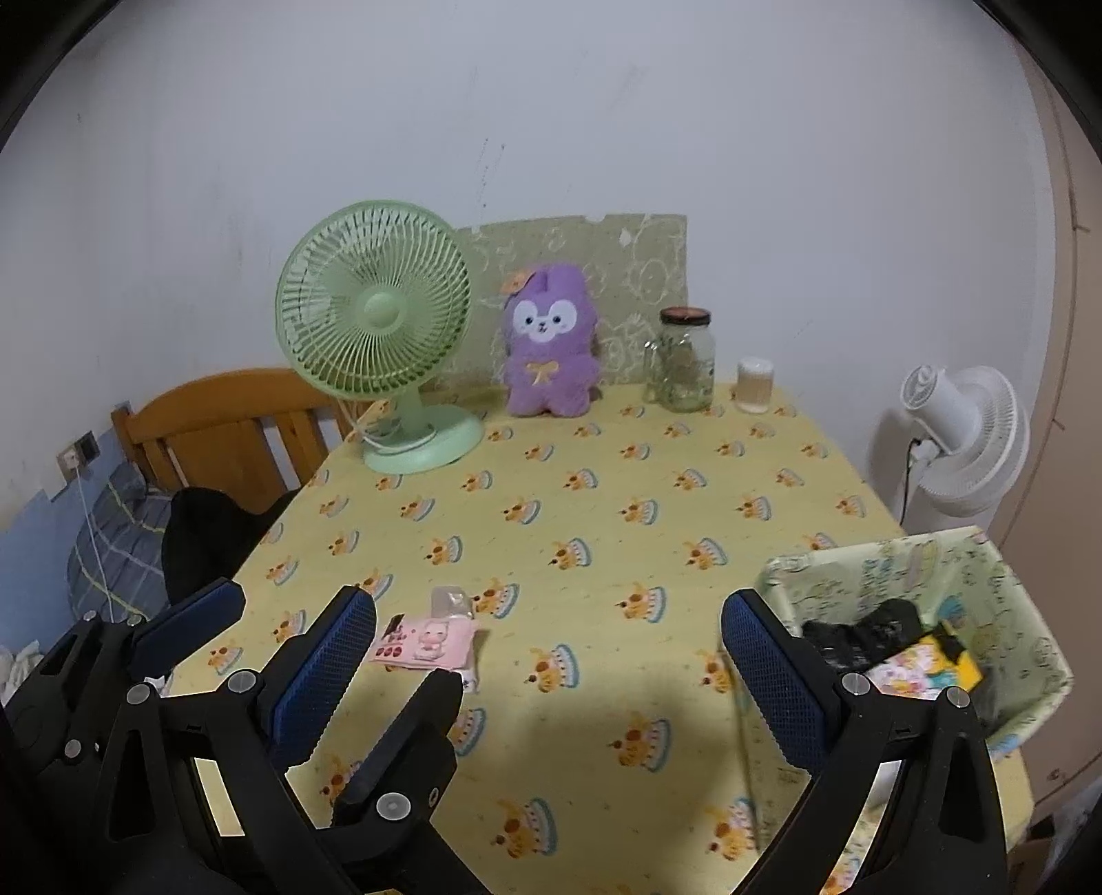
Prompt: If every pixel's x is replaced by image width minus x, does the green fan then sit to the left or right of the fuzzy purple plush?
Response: right

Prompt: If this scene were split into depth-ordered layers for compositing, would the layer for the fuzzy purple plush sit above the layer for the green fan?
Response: no

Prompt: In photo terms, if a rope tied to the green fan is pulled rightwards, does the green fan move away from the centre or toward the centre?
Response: toward the centre

